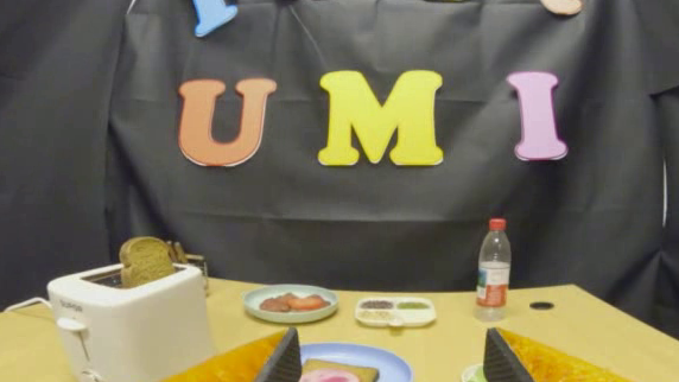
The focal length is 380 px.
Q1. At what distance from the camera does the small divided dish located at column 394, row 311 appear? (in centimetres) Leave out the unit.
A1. 73.6

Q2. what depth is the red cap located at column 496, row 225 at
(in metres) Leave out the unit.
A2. 0.661

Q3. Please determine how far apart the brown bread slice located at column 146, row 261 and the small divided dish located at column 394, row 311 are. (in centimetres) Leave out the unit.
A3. 49.9

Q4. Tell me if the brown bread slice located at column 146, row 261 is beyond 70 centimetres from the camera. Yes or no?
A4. No.

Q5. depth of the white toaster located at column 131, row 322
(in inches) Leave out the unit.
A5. 12.9

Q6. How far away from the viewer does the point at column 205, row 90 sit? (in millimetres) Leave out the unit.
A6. 1108

